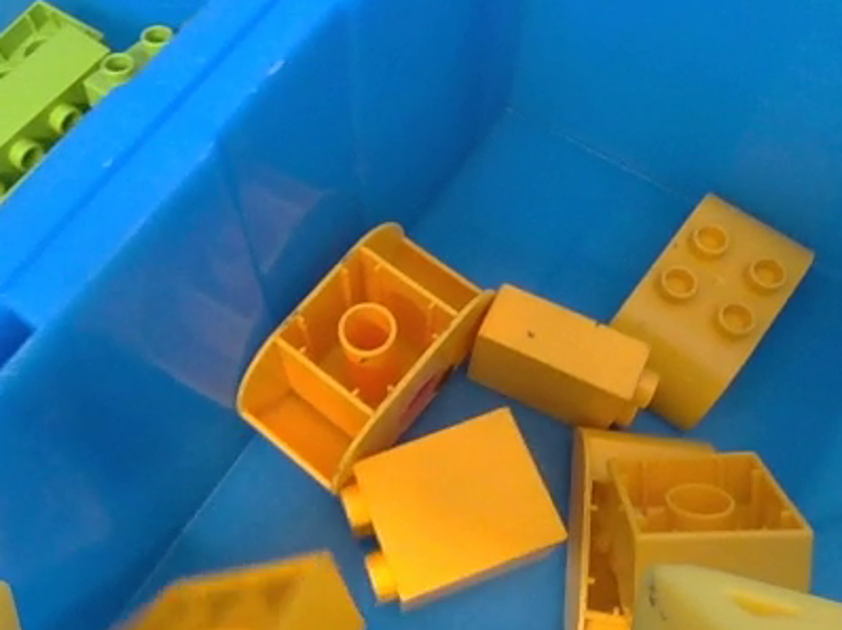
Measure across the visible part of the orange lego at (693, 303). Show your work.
True span ≈ 3.1 cm
Edge pixels: (649, 272), (754, 347)
Apparent span = √((754 − 649)² + (347 − 272)²) = 129 px
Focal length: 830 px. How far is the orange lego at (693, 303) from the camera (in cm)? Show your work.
Depth = focal length × true span / apparent span = 830 × 3.1 / 129 = 19.9 cm
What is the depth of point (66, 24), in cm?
27.7
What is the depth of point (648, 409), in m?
0.218
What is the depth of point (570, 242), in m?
0.242
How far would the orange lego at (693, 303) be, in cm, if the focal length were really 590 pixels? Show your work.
Depth = focal length × true span / apparent span = 590 × 3.1 / 129 = 14.2 cm
